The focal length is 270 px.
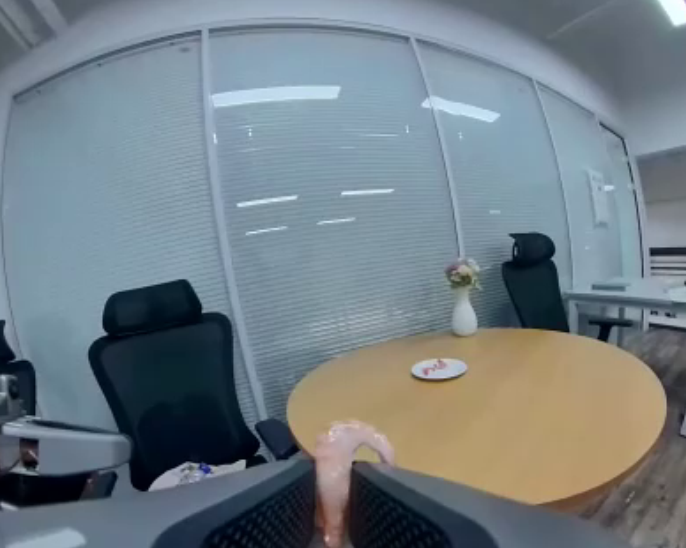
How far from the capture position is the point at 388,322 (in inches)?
45.92

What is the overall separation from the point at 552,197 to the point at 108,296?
2.449 m

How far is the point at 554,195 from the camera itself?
1.527 m

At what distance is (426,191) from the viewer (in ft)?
4.130

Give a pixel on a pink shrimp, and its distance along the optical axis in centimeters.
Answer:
[342,455], 10.1 centimeters

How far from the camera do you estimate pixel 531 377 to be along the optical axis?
0.538 metres

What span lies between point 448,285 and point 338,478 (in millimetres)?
1270

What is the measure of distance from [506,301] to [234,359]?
1.398 m

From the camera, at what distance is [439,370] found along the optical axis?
679mm

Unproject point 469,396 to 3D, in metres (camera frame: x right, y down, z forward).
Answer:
(0.280, 0.257, 0.508)

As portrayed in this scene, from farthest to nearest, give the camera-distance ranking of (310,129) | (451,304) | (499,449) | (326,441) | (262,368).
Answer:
(451,304)
(310,129)
(262,368)
(499,449)
(326,441)

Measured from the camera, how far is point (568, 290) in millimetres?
1509

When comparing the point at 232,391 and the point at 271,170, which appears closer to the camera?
the point at 232,391

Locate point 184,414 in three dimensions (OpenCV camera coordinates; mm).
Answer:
(-542, 456, 733)

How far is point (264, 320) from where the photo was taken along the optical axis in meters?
1.037

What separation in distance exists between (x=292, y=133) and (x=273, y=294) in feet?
2.283

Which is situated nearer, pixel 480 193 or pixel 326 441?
pixel 326 441

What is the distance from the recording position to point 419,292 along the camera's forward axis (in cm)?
121.4
